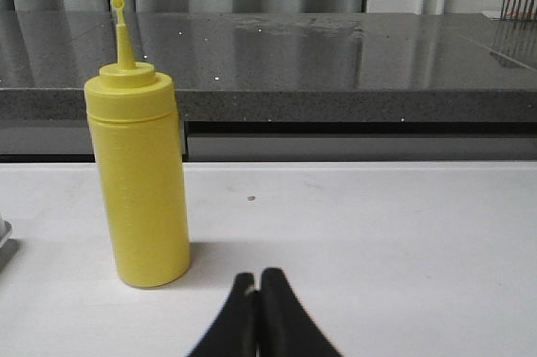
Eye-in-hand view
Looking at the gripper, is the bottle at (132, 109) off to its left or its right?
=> Left.
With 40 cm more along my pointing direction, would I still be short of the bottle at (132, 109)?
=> Nope.
